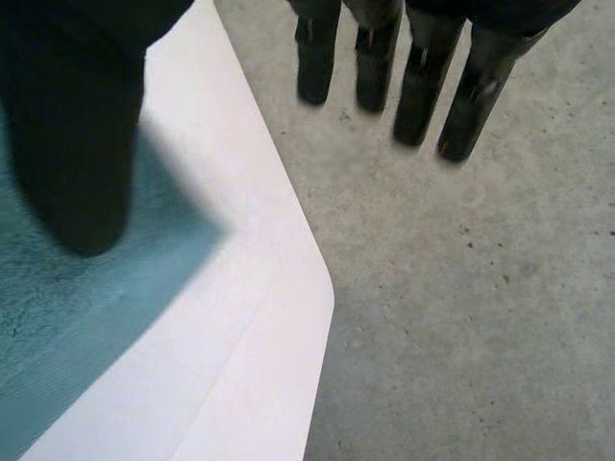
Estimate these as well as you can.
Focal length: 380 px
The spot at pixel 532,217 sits 514 millimetres from the camera.
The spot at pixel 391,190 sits 535 millimetres from the camera.
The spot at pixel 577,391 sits 592 millimetres from the camera.
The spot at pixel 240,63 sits 510 millimetres from the camera.
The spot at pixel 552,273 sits 535 millimetres from the camera.
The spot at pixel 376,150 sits 520 millimetres from the camera.
